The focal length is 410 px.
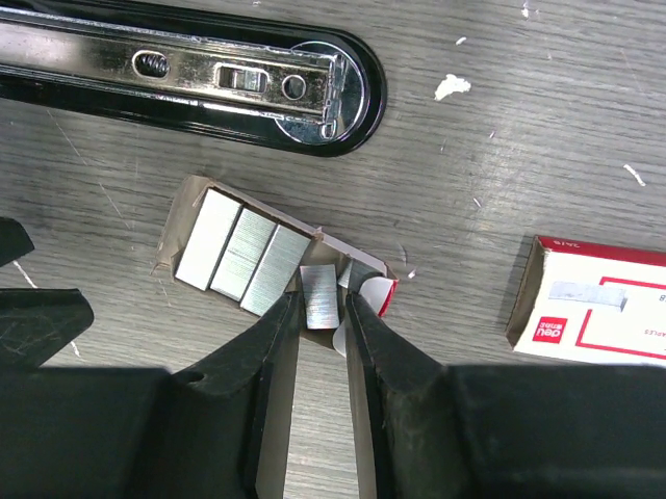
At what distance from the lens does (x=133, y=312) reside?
16.3cm

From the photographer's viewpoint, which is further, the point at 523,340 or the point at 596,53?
the point at 523,340

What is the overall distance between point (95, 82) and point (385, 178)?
0.09m

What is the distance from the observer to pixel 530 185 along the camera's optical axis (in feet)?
0.43

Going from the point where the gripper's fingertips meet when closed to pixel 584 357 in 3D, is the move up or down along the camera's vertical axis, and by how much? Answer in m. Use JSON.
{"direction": "down", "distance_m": 0.018}

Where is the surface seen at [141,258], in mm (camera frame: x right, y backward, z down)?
(-71, -154, 2)

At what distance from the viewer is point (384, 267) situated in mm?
144

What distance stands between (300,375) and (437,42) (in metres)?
0.13

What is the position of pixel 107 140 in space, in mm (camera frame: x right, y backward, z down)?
(-75, -139, -39)

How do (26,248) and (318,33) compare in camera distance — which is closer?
(318,33)

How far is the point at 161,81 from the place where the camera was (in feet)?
0.34

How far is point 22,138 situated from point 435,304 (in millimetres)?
158

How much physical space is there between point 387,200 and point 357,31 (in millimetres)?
52

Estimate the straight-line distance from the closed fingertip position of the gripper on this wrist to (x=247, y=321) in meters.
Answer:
0.03

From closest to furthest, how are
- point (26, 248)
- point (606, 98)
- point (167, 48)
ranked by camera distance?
point (167, 48) → point (606, 98) → point (26, 248)

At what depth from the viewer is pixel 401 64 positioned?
123 millimetres

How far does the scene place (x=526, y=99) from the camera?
0.404 feet

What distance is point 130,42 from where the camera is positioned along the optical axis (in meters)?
0.10

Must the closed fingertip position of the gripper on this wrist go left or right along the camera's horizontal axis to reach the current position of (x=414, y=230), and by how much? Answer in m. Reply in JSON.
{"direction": "right", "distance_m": 0.032}

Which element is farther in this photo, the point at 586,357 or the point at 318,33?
the point at 586,357

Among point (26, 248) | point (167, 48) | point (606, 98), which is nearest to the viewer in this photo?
point (167, 48)

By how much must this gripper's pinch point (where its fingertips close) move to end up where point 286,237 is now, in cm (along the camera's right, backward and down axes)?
(-1.2, 1.0, -2.3)

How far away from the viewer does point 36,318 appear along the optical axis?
0.376 feet

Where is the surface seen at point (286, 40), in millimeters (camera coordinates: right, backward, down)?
(-12, -117, -62)

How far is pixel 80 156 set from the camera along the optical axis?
0.465 feet

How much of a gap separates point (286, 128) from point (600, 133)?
0.10m

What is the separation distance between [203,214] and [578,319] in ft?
0.43
